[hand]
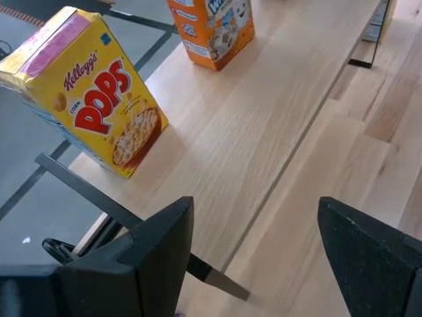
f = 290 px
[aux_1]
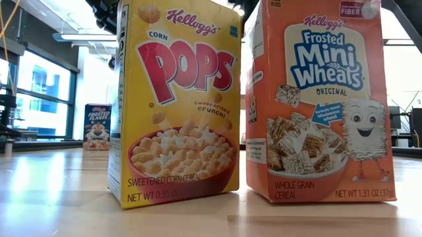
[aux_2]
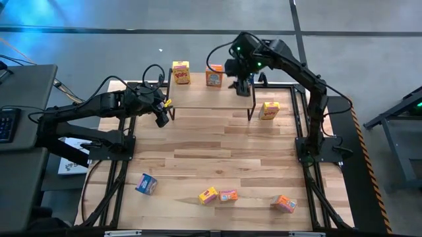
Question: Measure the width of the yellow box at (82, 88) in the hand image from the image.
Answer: 7.5 centimeters

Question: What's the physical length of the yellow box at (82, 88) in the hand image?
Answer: 12.7 centimeters

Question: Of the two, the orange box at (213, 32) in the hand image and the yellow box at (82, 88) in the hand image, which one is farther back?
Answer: The orange box

